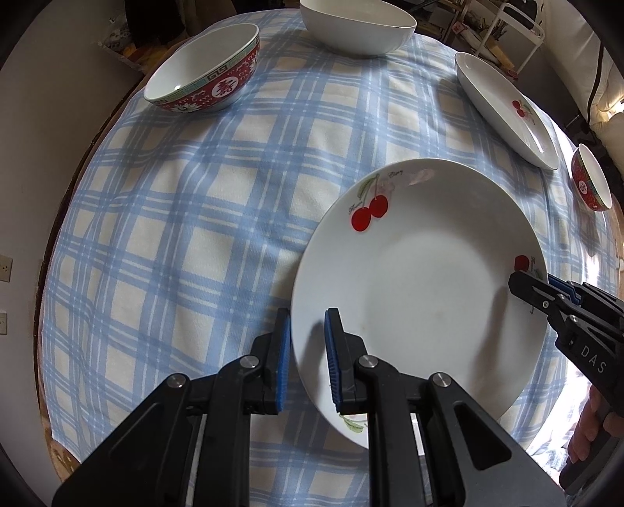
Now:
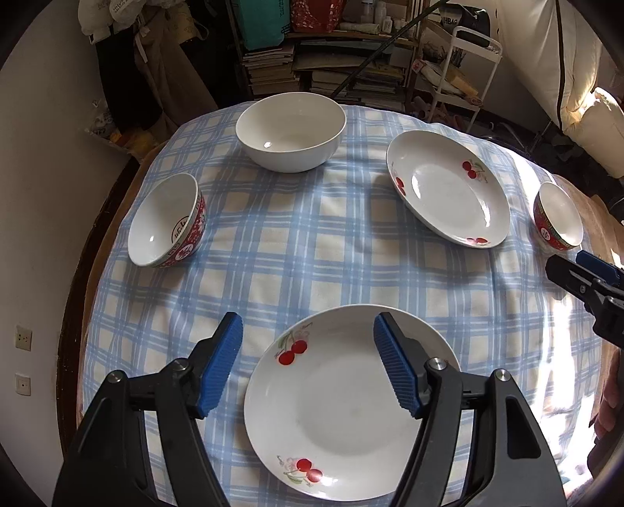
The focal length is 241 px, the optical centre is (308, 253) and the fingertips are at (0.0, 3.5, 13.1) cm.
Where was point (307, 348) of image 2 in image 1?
[387, 211]
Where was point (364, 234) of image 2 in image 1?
[437, 117]
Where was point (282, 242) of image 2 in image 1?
[351, 97]
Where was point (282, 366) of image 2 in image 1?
[353, 231]
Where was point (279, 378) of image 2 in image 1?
[346, 249]
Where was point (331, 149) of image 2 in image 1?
[396, 42]
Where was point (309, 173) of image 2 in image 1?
[372, 59]
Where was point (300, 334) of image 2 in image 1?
[385, 184]
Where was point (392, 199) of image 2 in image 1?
[459, 99]
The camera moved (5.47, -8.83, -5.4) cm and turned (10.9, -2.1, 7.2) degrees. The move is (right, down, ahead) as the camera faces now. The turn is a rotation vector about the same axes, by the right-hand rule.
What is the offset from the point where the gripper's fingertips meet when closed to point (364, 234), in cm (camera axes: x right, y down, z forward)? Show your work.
Match in image 1: (437, 117)
Lens distortion: too large to triangulate
Depth by eye ~ 24.9 cm
Right of the camera = (x - centre x) * depth / focal length = (364 - 308) * 24.9 / 241 = 5.8 cm
Down from the camera = (y - centre y) * depth / focal length = (234 - 253) * 24.9 / 241 = -2.0 cm
From the fingertips = (right, down, depth) - fingertips = (5.8, -2.0, 24.9) - (0.0, 3.5, 13.1) = (5.8, -5.5, 11.8) cm
Between the fingers? no
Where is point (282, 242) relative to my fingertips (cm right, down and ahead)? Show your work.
Match in image 1: (351, 97)
Lens distortion: too large to triangulate
Depth by eye ~ 24.4 cm
Right of the camera = (x - centre x) * depth / focal length = (282 - 308) * 24.4 / 241 = -2.6 cm
Down from the camera = (y - centre y) * depth / focal length = (242 - 253) * 24.4 / 241 = -1.1 cm
From the fingertips = (right, down, depth) - fingertips = (-2.6, -1.1, 24.4) - (0.0, 3.5, 13.1) = (-2.6, -4.6, 11.3) cm
Between the fingers? no
